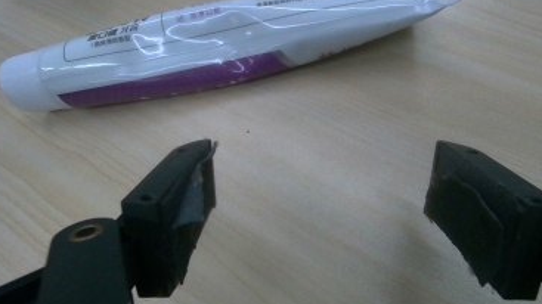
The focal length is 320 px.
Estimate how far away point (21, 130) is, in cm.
16.3
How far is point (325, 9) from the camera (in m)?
0.136
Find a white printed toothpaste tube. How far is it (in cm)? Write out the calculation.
Pixel: (210, 45)
Endpoints: (221, 1), (236, 81)
Apparent size = sqrt((236 - 221)**2 + (81 - 1)**2) = 81 px
Physical size ~ 3.6 cm
Distance = focal length * physical size / apparent size = 320 * 3.6 / 81 = 14.2 cm
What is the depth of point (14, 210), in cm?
14.3
